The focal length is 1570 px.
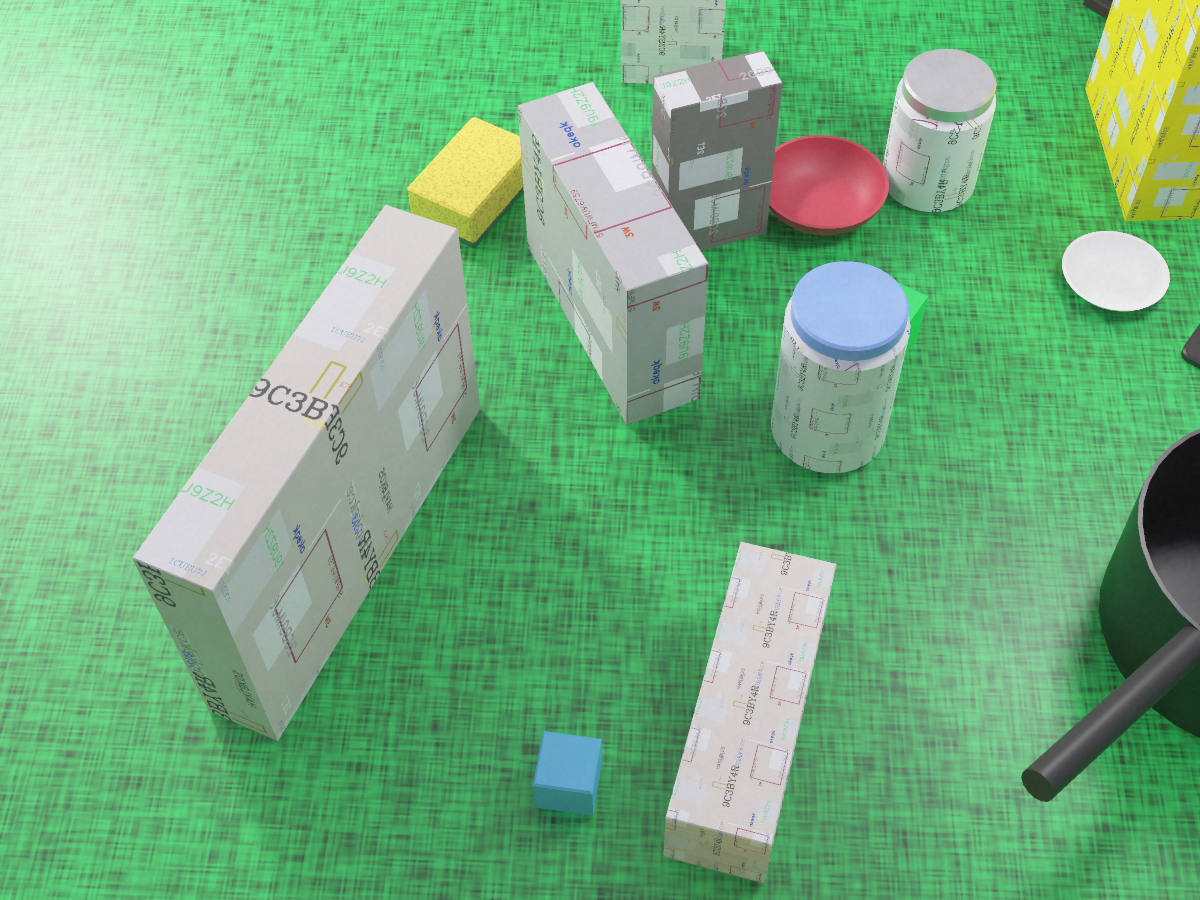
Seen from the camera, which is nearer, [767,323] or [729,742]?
[729,742]

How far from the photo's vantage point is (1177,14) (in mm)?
1201

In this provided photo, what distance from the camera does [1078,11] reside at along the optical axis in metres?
1.487

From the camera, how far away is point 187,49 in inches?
58.00

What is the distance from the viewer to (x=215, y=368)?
125.6 cm

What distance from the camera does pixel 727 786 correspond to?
0.977 metres

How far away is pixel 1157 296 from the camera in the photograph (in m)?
1.264

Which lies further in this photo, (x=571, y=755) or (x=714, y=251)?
(x=714, y=251)

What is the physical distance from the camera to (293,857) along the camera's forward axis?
40.34 inches

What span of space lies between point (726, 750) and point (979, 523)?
11.73 inches

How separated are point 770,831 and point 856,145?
25.13 inches

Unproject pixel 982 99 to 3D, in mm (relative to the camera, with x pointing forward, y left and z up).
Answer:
(1250, -305, 279)

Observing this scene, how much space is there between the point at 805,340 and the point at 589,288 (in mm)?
184

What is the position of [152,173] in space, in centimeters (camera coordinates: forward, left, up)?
(138.1, 39.4, 24.3)

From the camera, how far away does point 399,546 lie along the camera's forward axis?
1.159 m

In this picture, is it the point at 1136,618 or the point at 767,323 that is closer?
the point at 1136,618

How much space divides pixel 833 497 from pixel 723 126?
0.976ft
